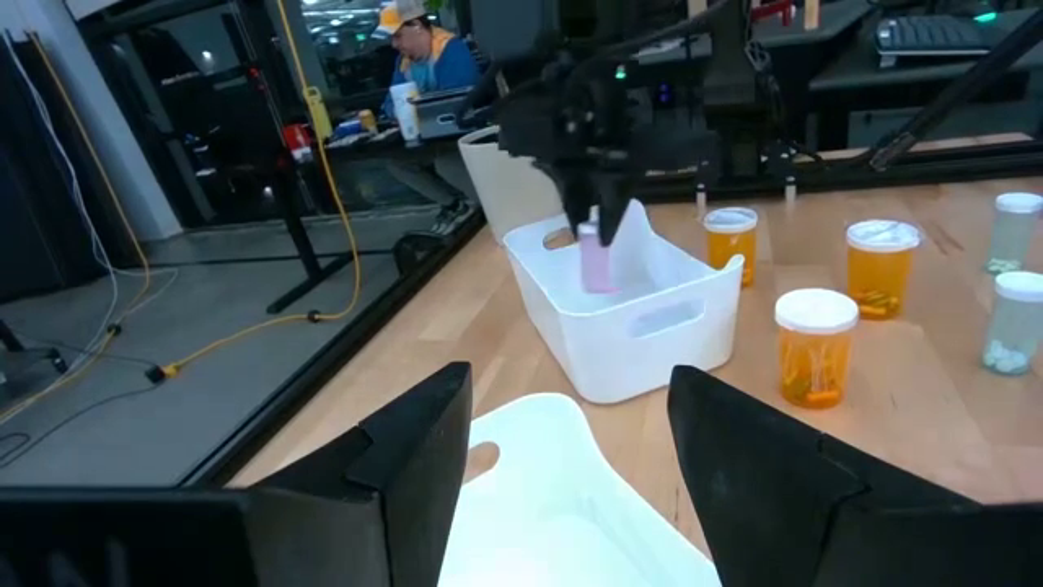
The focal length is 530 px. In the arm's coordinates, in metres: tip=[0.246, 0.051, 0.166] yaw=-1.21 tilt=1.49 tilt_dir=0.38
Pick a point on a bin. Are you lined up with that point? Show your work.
Bin: at (634, 333)
Spot straight below the gripper: below the image
Gap right in the image ≈ 0.043 m
Gap up in the image ≈ 0.218 m
Image right, in the arm's axes = (cos(yaw), sin(yaw)) = (cos(-1.21), sin(-1.21)) = (0.353, -0.936)
Image up, in the arm's axes = (-sin(yaw), cos(yaw)) = (0.936, 0.353)
Move = gap right × image right + gap up × image up = 0.043 × (0.353, -0.936) + 0.218 × (0.936, 0.353) = (0.219, 0.037) m
Target = tip + move = (0.246, 0.051) + (0.219, 0.037) = (0.465, 0.088) m
Distance to move = √(0.219² + 0.037²) = 0.222 m
Lined up (within 0.02 m)? 0.222 ≥ 0.02, so no
